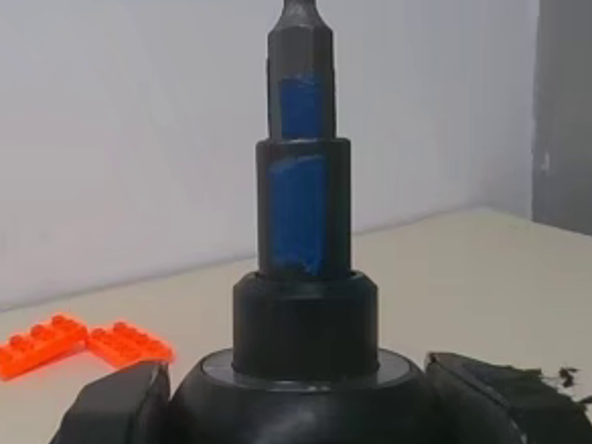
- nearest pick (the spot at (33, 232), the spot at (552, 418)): The spot at (552, 418)
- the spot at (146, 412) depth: 8.0 cm
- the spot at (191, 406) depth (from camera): 8.4 cm
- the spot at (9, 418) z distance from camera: 41.9 cm
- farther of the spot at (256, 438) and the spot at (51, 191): The spot at (51, 191)
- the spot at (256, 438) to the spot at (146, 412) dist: 1.2 cm
